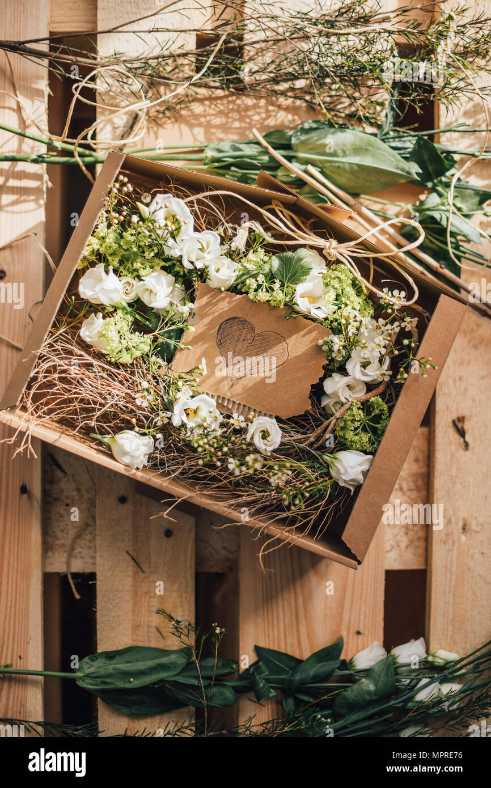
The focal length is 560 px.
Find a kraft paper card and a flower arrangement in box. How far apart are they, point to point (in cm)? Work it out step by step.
Kraft paper card: pixel (253, 352), depth ≈ 53.2 cm
Flower arrangement in box: pixel (159, 325), depth ≈ 52.8 cm
Offset in the image plane ≈ 9.2 cm
Depth offset = 53.2 - 52.8 = 0.4 cm
Distance = √(offset in the image plane² + depth offset²) = √(9.2² + 0.4²) = 9.2 cm
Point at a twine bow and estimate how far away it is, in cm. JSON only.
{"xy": [323, 244], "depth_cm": 50.9}
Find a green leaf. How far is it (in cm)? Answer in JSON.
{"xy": [351, 157], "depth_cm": 57.6}
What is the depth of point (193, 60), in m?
0.59
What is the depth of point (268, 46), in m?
0.59
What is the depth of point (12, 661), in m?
0.59
